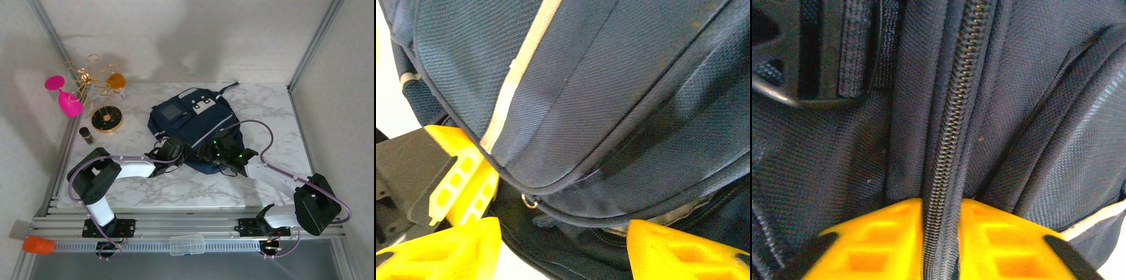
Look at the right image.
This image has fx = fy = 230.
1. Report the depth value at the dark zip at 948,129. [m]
0.074 m
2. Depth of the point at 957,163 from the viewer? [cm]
7.7 cm
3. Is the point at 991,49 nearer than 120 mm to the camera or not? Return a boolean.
true
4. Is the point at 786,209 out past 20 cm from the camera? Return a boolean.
false
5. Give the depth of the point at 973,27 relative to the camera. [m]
0.064 m
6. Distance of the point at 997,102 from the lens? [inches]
3.1 in
